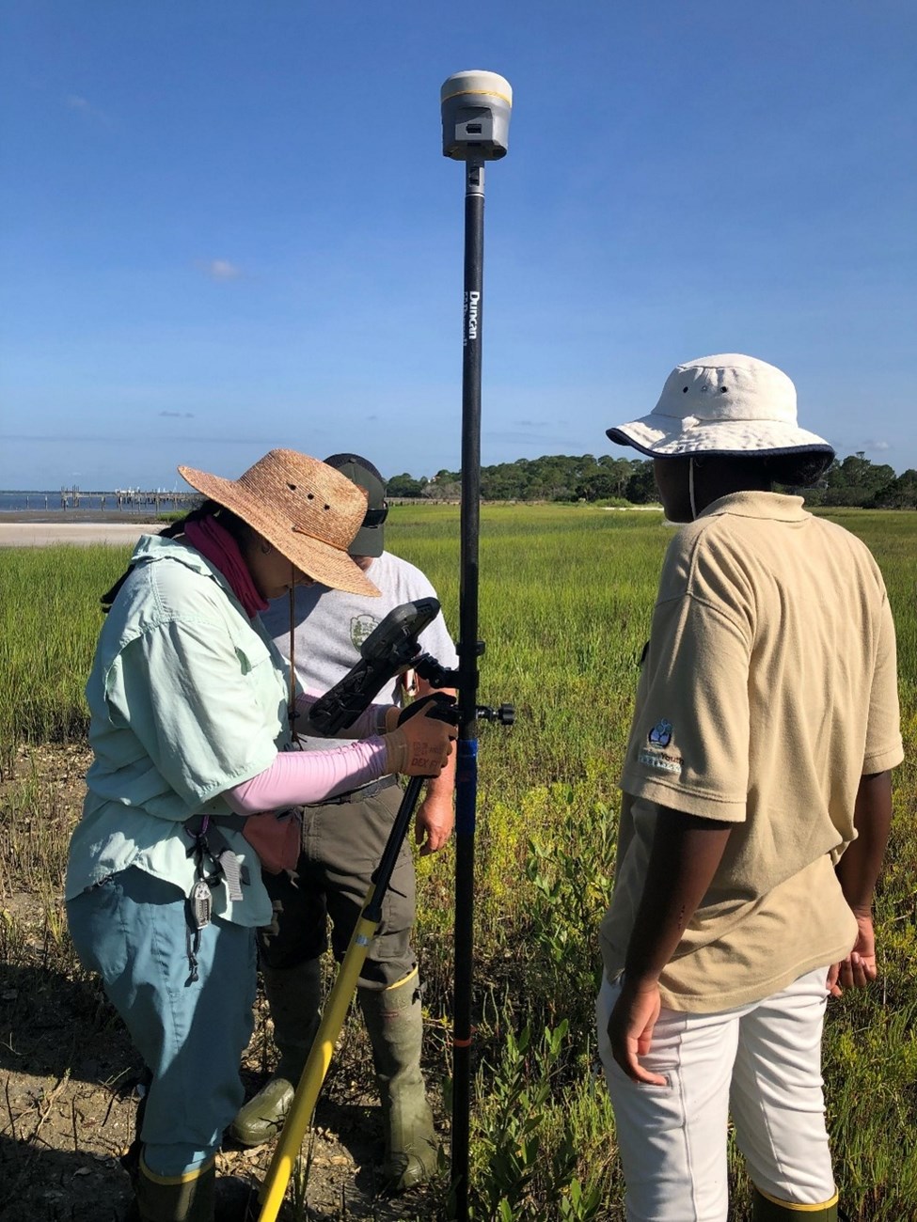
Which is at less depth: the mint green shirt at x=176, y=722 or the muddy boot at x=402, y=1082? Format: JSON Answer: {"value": "mint green shirt"}
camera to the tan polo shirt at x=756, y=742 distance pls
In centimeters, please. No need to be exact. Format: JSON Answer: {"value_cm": 148}
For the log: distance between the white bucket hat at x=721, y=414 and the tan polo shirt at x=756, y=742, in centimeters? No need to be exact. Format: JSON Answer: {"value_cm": 46}
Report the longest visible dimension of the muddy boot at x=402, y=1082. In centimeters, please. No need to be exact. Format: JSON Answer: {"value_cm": 41}
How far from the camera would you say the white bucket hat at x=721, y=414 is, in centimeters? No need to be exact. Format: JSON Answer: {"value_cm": 161}
